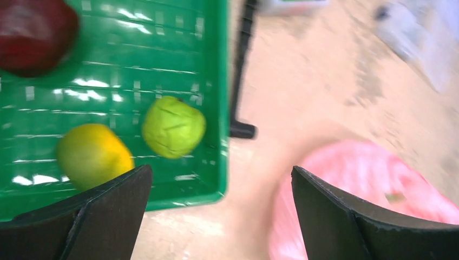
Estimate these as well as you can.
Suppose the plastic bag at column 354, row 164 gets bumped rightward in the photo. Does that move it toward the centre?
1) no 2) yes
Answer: 1
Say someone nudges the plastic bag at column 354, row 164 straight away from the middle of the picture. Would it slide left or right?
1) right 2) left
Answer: 1
